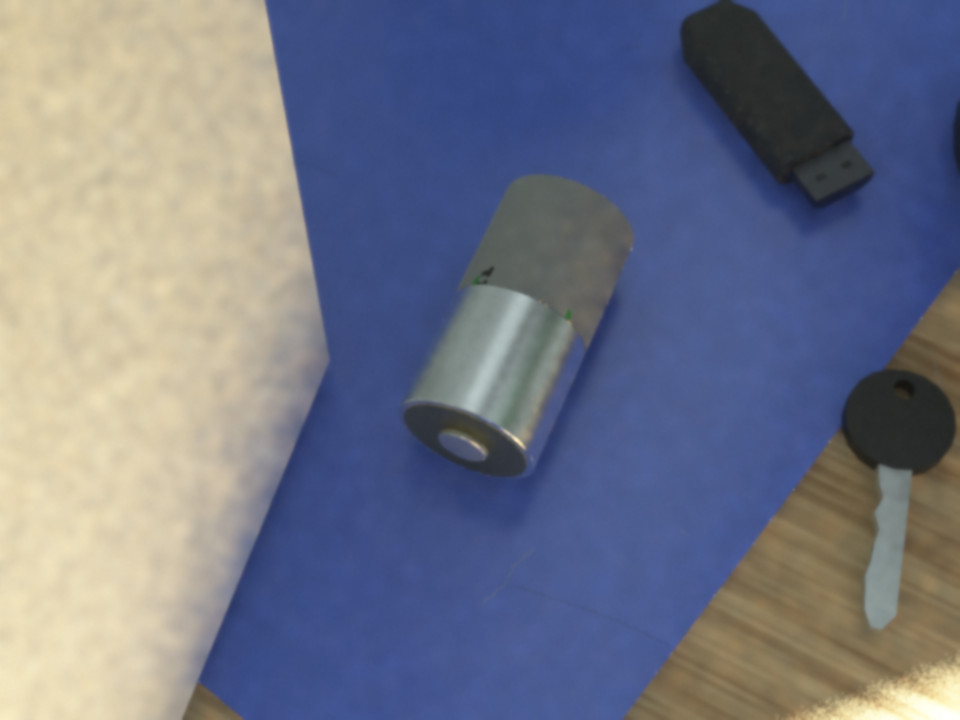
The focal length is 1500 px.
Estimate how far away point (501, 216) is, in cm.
27.2
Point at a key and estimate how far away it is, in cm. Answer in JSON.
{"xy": [894, 459], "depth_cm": 27.0}
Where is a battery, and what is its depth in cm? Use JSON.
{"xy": [518, 327], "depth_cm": 25.6}
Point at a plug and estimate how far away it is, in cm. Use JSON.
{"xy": [773, 102], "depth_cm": 29.8}
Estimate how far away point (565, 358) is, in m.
0.260
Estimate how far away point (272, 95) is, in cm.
20.2
